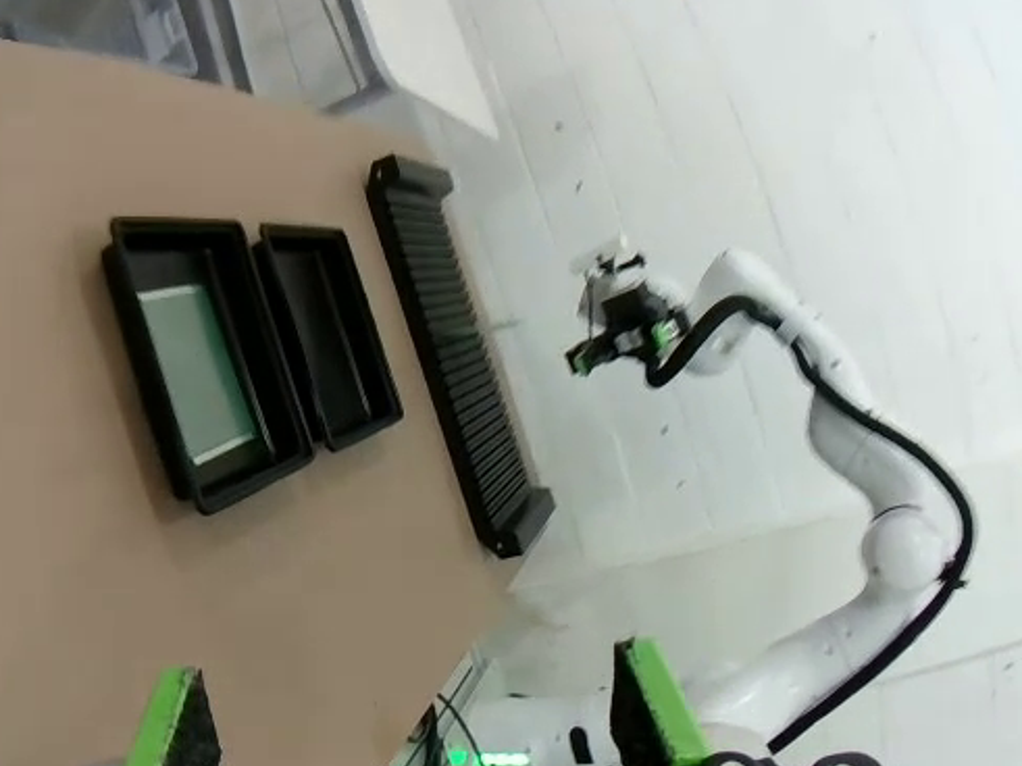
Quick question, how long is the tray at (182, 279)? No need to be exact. That's around 19 cm.
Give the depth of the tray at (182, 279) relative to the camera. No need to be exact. Roughly 49 cm.
